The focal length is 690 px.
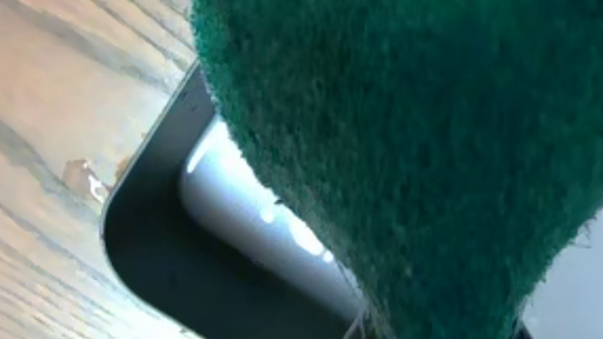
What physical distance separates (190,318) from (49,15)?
0.353 feet

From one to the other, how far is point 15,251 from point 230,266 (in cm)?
8.4

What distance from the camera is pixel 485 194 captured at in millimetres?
68

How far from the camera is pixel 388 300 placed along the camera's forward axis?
0.07 meters

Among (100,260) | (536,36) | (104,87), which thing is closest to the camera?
(536,36)

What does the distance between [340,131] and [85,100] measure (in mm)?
192

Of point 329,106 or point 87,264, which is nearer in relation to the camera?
point 329,106

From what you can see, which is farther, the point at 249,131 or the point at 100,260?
the point at 100,260

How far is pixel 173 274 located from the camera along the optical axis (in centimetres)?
23.1

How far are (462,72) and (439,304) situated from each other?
0.079 ft

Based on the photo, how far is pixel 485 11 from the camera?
6.4 centimetres

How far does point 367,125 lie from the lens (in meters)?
0.07

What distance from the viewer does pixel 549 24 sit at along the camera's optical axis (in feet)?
0.21

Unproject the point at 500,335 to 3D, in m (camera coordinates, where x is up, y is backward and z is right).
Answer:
(-0.018, -0.073, 0.021)

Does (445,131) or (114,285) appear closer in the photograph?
(445,131)

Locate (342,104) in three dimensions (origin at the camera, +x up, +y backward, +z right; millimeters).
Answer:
(7, -70, 4)

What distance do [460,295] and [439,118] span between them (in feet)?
0.06

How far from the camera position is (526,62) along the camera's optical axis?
0.07 meters

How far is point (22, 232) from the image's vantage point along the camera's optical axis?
27.4 centimetres

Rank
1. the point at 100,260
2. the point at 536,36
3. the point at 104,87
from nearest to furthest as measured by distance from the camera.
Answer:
the point at 536,36 → the point at 104,87 → the point at 100,260

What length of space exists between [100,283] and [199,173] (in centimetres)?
6.4

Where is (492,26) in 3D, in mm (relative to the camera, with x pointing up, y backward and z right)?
(14, -64, 19)

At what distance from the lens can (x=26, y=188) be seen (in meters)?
0.27
